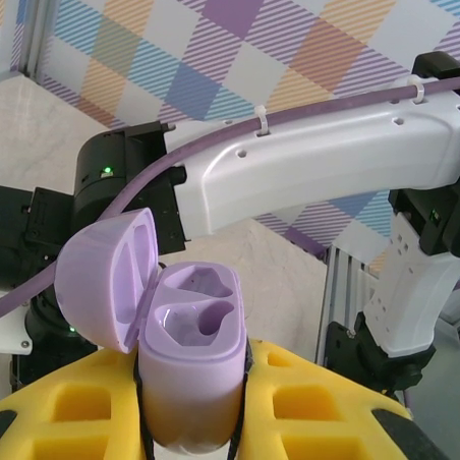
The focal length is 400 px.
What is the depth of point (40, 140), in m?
0.668
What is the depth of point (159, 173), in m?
0.220
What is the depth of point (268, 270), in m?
0.676
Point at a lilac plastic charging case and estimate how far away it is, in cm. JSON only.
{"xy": [190, 353], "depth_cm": 6.6}
